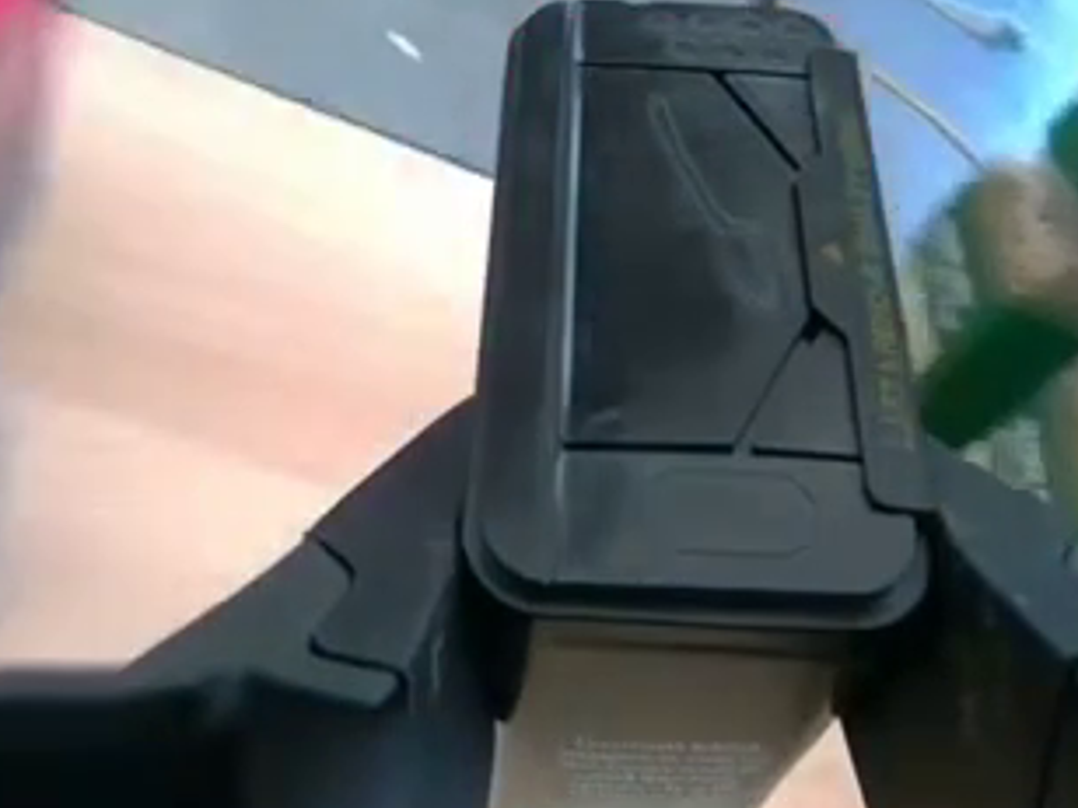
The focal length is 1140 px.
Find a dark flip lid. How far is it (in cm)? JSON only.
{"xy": [698, 480], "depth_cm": 7.6}
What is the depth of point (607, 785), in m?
0.097
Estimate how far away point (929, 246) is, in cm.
26.2
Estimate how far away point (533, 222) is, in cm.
8.8
